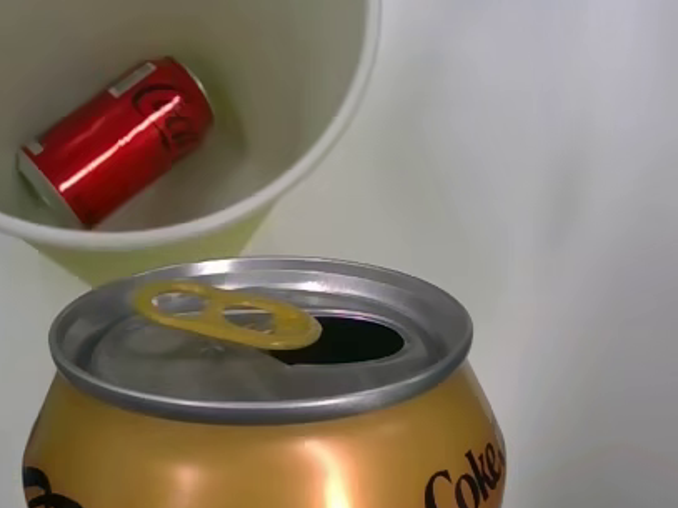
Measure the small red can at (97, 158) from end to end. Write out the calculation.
Actual size ≈ 12.5 cm
Edge pixels: (41, 199), (200, 85)
Size in the image = √((200 − 41)² + (199 − 85)²) = 196 px
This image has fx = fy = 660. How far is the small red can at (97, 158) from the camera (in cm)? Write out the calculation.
Distance from the camera = focal length × actual size / size in the image = 660 × 12.5 / 196 = 42.1 cm
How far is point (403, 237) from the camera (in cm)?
49.4
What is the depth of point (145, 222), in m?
0.469
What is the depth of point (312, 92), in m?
0.329
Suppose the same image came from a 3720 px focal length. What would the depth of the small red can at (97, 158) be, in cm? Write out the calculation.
Distance from the camera = focal length × actual size / size in the image = 3720 × 12.5 / 196 = 237.2 cm
